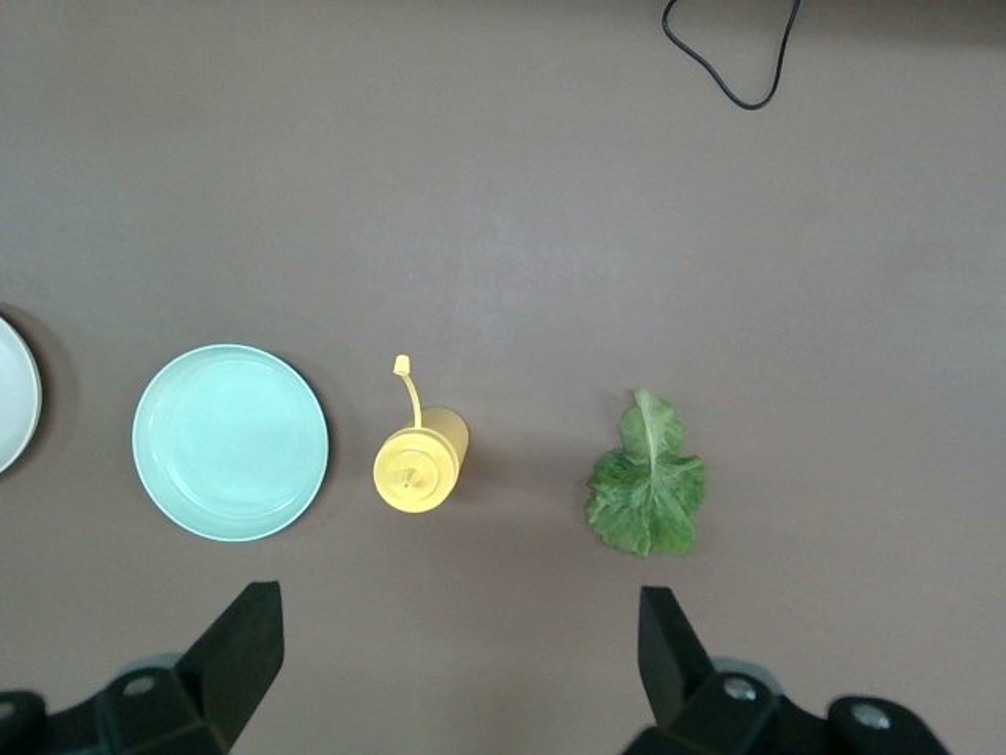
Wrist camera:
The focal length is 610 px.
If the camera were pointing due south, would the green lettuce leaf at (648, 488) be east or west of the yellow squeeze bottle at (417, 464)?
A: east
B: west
B
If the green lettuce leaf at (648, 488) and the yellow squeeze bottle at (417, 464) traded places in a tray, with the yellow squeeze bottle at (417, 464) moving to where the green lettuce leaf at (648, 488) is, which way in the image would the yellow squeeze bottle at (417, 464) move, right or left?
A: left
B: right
B
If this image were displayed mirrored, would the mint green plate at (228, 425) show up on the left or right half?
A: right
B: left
A
